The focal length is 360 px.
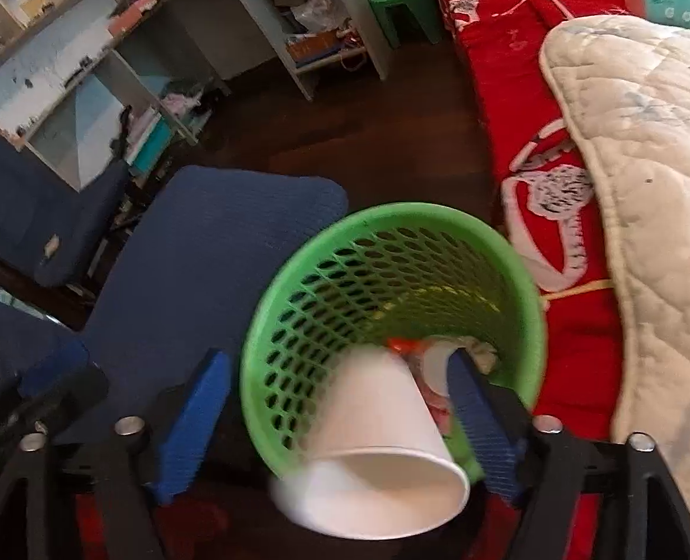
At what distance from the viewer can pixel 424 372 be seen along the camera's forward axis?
45.4cm

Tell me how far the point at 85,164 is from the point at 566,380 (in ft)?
6.167

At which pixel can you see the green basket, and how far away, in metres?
[453,225], 0.297 metres

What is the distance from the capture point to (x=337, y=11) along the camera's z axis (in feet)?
3.630

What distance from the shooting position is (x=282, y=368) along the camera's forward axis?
36.7 centimetres

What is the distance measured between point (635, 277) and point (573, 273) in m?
0.066

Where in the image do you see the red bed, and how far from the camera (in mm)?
[500, 54], 392 mm

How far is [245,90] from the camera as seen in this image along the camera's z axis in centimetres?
182.3

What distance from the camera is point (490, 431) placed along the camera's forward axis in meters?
0.079

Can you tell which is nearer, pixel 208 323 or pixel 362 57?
pixel 208 323

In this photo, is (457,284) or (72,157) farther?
(72,157)

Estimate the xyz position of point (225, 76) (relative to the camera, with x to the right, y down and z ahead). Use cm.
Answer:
(-71.8, -122.3, 185.2)

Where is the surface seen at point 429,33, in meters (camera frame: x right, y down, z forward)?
(0.365, -1.030, 1.239)

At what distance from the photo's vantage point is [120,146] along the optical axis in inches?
53.47

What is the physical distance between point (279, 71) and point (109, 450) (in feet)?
6.830

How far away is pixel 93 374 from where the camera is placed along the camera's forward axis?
122 mm

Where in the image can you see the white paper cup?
[377, 454]

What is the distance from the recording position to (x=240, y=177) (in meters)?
0.519

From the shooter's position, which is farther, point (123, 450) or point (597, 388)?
point (597, 388)

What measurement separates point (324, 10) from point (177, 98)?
1.022 meters
